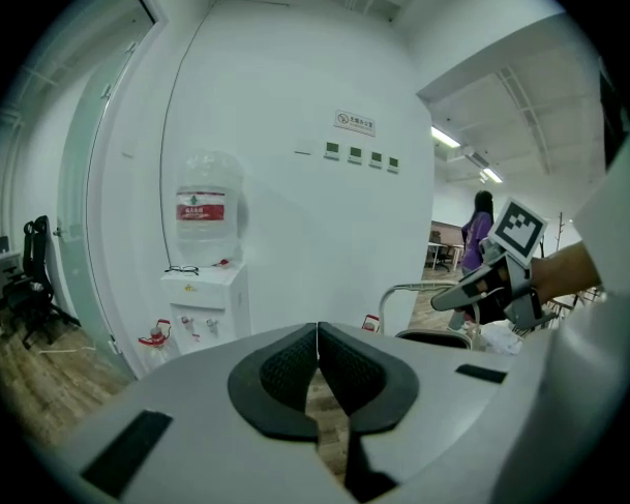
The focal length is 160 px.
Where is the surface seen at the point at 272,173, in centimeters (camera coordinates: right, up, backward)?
(-20.3, 37.4, -68.3)

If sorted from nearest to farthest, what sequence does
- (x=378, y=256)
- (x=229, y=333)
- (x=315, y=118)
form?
(x=229, y=333) → (x=315, y=118) → (x=378, y=256)

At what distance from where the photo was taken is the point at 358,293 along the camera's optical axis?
916 millimetres

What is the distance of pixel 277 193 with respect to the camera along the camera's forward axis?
2.328 feet

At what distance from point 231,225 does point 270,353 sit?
0.587m

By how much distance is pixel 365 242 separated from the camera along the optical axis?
0.855 m

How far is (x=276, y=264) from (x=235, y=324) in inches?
13.48

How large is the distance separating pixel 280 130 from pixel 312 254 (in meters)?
0.643

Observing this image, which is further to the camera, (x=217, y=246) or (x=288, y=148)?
(x=288, y=148)

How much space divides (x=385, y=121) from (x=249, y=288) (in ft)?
4.066

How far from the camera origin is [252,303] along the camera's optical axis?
79.5 cm

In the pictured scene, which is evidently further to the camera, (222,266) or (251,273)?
(251,273)

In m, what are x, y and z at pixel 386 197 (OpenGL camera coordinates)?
(0.412, 0.318, -0.825)

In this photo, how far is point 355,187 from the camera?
779 mm

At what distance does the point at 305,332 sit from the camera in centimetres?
9.5

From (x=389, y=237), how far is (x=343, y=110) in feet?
2.553

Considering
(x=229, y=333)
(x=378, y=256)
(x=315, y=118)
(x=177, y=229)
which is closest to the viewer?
(x=177, y=229)

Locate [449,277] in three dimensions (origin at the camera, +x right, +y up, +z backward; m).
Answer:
(3.361, -0.654, -3.143)

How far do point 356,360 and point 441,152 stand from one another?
15.315 feet

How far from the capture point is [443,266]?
3783 mm

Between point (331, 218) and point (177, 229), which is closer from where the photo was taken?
point (177, 229)

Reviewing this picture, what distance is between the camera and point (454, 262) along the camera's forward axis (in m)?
3.726

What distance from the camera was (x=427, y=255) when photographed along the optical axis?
12.340ft
